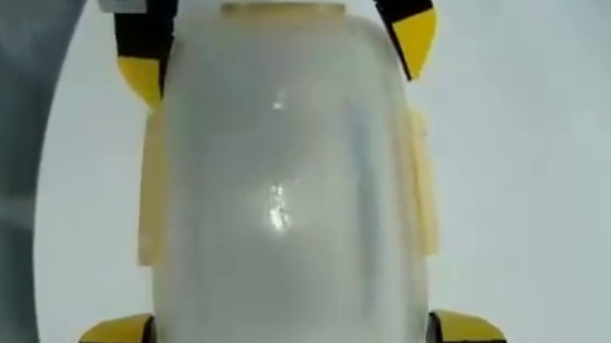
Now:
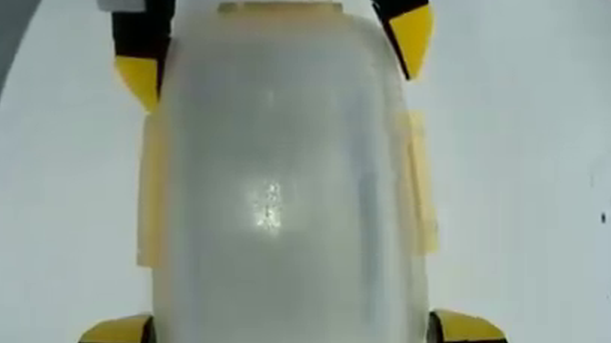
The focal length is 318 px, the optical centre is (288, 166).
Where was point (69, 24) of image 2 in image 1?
out of view
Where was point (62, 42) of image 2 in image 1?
out of view
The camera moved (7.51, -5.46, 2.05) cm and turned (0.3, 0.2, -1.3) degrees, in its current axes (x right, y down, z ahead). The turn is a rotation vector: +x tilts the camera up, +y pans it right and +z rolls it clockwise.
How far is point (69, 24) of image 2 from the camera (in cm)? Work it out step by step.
In image 1: out of view, so can't triangulate
Depth by eye ≈ 22.1 cm
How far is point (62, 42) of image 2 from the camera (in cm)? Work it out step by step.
In image 1: out of view, so can't triangulate
Depth by eye ≈ 21.5 cm
